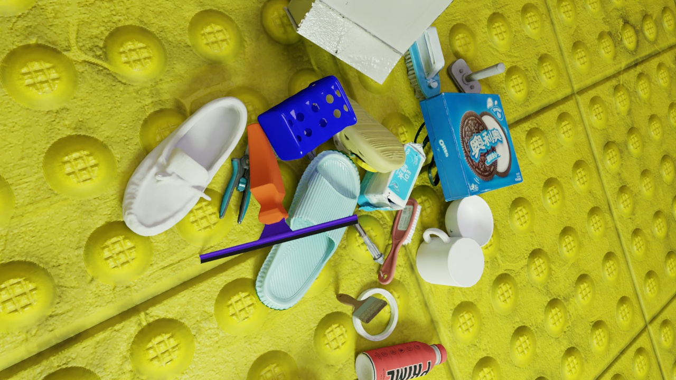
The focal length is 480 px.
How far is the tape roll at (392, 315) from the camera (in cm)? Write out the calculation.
Edge pixels: (375, 287), (375, 341)
True size across the view: about 9.7 cm
Size in the image = 341 - 287 = 54 px
Depth = focal length * true size / size in the image = 480 * 9.7 / 54 = 86.2 cm
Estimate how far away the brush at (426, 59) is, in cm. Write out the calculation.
Edge pixels: (423, 32), (439, 94)
True size across the view: about 12.4 cm
Size in the image = sqrt((439 - 423)^2 + (94 - 32)^2) = 64 px
Depth = focal length * true size / size in the image = 480 * 12.4 / 64 = 93.0 cm
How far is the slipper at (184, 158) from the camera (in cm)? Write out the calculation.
Edge pixels: (124, 222), (246, 109)
True size across the view: about 24.3 cm
Size in the image = sqrt((246 - 124)^2 + (222 - 109)^2) = 166 px
Depth = focal length * true size / size in the image = 480 * 24.3 / 166 = 70.3 cm
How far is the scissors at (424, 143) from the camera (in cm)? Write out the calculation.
Edge pixels: (418, 127), (436, 186)
True size across the view: about 12.4 cm
Size in the image = sqrt((436 - 418)^2 + (186 - 127)^2) = 62 px
Depth = focal length * true size / size in the image = 480 * 12.4 / 62 = 96.0 cm
